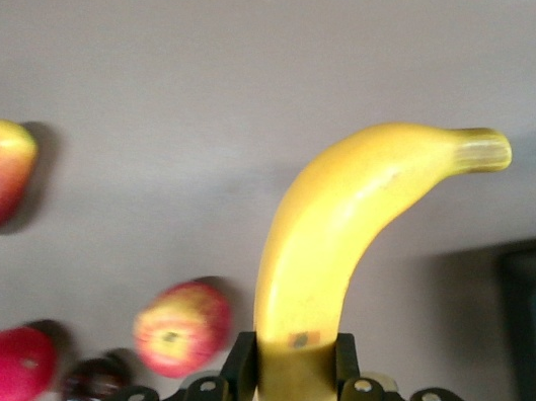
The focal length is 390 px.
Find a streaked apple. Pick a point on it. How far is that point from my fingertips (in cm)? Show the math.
Where the fingertips would meet: pixel (294, 368), depth ≈ 16.4 cm
Streaked apple: pixel (181, 327), depth ≈ 30.2 cm
Ahead = object depth - fingertip depth = 30.2 - 16.4 = 13.8 cm
Right of the fingertips ≈ -9.6 cm
Down from the fingertips ≈ 2.1 cm
Straight-line distance = √(ahead² + right² + down²) = √(13.8² + (-9.6)² + 2.1²) = 16.9 cm
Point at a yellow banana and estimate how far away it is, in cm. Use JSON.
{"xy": [336, 226], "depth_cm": 14.2}
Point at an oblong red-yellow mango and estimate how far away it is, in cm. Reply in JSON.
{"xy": [7, 165], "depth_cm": 32.7}
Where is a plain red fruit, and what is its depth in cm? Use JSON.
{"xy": [17, 370], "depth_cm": 33.4}
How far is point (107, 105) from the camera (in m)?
0.349
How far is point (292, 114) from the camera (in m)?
0.334
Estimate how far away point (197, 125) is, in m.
0.343
